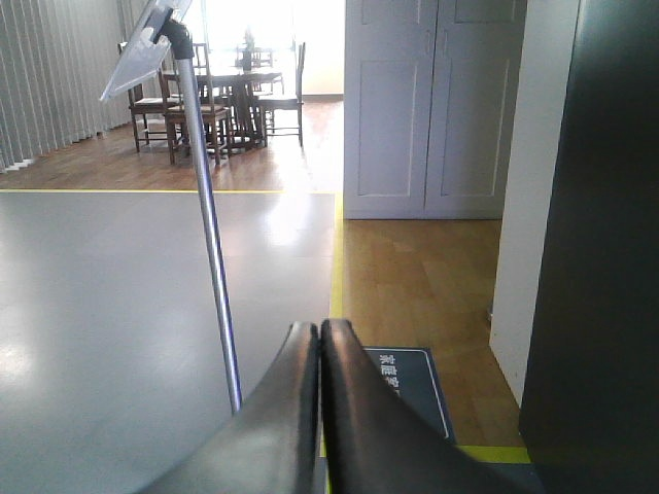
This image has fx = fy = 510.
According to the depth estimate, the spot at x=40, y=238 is 2.8m from the camera.
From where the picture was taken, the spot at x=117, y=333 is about 1.9m away.
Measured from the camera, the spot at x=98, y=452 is 1.3m away.
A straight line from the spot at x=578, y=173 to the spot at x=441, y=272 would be 1.3m long.
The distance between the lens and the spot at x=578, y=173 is 1.0m.
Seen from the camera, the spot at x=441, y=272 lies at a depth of 2.3m.
